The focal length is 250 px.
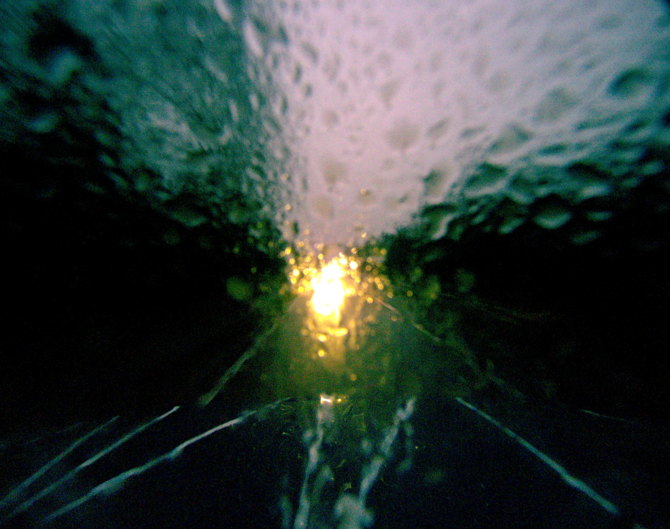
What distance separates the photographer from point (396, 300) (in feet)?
38.5

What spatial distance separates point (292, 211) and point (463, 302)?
12872 mm

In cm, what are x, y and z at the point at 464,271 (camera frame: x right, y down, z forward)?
(1064, 58, 2113)

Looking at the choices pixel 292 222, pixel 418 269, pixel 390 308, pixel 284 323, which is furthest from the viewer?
pixel 418 269

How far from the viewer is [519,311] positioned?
8.75 metres

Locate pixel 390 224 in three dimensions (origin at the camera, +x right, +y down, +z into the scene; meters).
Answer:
(11.14, -8.06, 51.73)

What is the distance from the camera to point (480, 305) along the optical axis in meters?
9.75

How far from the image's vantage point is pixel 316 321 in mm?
7597

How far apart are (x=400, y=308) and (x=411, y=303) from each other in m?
1.27

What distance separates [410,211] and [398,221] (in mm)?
4069

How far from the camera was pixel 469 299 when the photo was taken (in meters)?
11.7

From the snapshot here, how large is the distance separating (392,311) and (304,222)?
41.8 feet

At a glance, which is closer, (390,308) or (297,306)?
(390,308)

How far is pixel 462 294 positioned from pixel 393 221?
3975 cm

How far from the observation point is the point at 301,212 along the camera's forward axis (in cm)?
1987

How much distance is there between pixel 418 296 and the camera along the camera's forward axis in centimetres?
1348

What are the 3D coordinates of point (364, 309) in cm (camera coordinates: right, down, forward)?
(109, 168, 955)

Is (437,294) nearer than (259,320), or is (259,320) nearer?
(259,320)

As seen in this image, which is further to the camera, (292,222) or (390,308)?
(292,222)

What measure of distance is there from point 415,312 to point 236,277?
16166mm

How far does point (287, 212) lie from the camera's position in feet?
59.8

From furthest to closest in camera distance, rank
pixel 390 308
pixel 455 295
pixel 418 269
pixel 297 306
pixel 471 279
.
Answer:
pixel 418 269, pixel 471 279, pixel 455 295, pixel 297 306, pixel 390 308

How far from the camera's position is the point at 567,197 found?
2335cm
